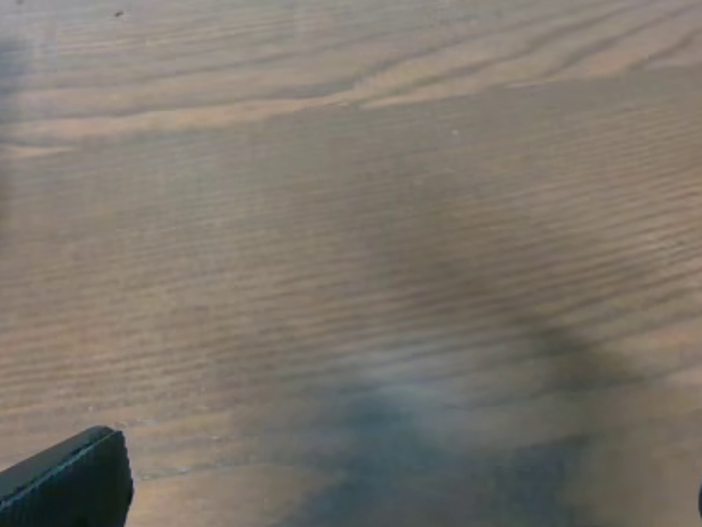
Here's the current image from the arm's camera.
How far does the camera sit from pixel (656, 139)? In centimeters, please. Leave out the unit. 27.6
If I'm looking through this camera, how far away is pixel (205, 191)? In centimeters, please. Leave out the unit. 27.9
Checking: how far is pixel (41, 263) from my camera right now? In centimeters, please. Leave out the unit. 26.4
